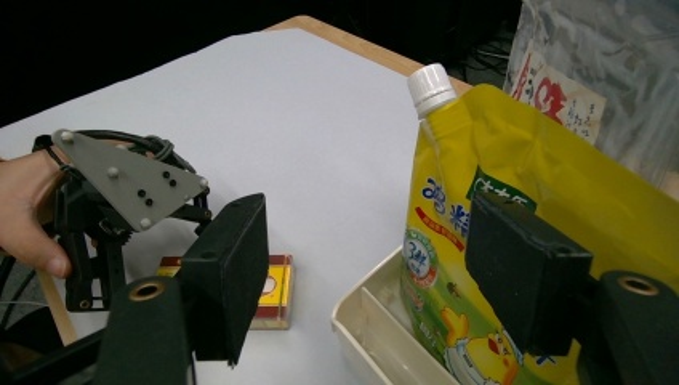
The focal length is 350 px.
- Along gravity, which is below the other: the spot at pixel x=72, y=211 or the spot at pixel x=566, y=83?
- the spot at pixel x=72, y=211
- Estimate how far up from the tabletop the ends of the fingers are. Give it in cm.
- about 20.4 cm
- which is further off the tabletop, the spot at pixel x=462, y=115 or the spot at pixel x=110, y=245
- the spot at pixel x=462, y=115
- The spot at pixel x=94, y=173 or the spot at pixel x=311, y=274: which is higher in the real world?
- the spot at pixel x=94, y=173
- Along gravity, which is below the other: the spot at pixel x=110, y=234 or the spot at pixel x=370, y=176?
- the spot at pixel x=370, y=176
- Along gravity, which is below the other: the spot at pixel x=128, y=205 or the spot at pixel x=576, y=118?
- the spot at pixel x=128, y=205
